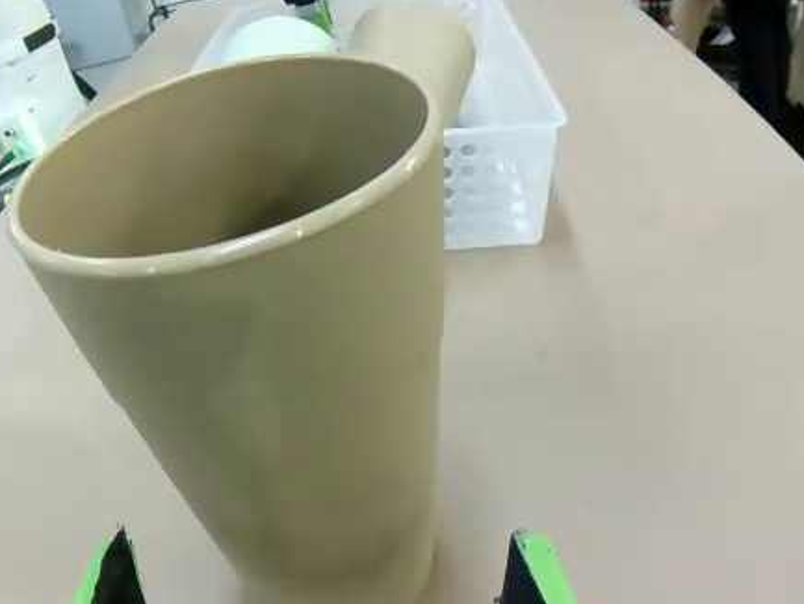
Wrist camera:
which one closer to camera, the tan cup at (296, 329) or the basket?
The tan cup.
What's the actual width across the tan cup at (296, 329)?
6.9 cm.
